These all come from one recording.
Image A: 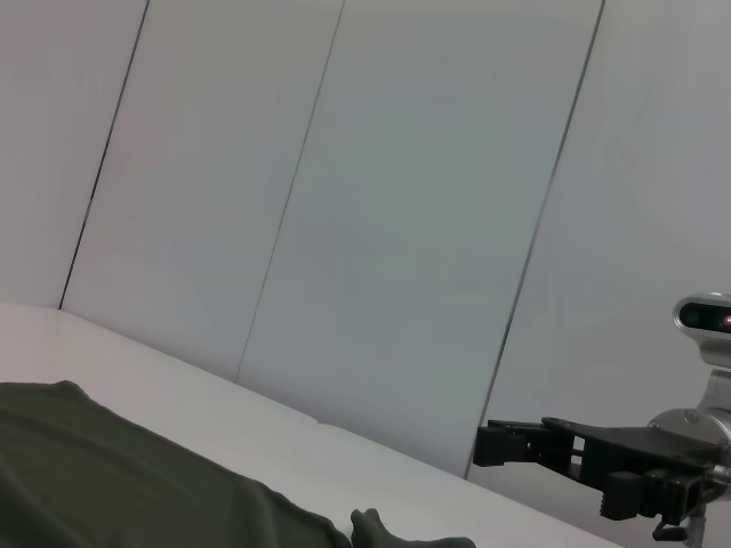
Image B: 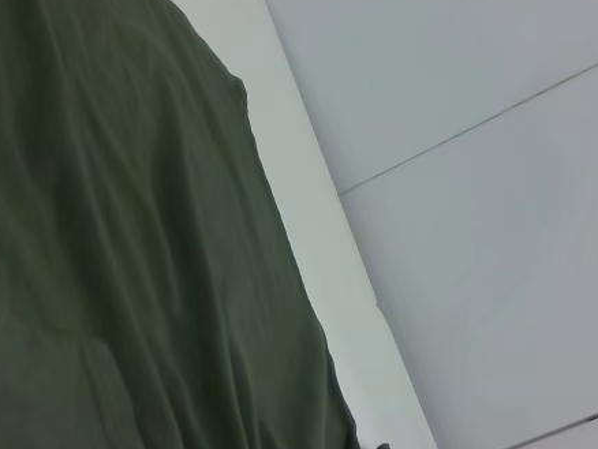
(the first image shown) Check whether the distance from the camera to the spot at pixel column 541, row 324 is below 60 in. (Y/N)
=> Y
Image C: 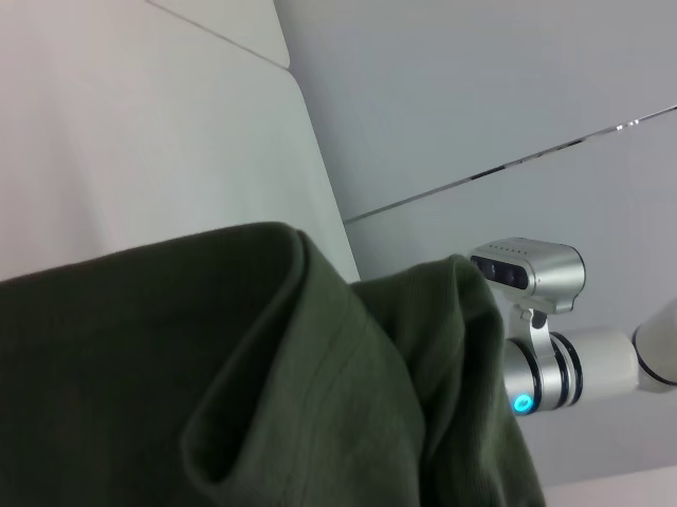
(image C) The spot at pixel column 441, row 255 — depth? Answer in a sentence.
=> The depth is 31 in.
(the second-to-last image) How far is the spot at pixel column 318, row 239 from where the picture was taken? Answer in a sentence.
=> I'd say 33 in.
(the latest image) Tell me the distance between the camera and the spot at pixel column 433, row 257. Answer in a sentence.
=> I'd estimate 32 in.
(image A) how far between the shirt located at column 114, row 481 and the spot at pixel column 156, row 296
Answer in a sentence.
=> The distance is about 26 in.
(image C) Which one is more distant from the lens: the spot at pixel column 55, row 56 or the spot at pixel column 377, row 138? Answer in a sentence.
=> My answer is the spot at pixel column 377, row 138.
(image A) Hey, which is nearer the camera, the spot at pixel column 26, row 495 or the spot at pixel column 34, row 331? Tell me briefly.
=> Going with the spot at pixel column 26, row 495.
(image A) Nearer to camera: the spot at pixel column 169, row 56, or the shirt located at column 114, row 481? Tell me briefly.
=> Going with the shirt located at column 114, row 481.
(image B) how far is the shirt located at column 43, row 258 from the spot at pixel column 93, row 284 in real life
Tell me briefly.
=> Around 1 in.
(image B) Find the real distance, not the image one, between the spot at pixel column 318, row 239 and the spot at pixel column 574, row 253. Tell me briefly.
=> Looks like 13 in.
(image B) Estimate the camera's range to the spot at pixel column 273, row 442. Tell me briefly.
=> Close to 17 in.
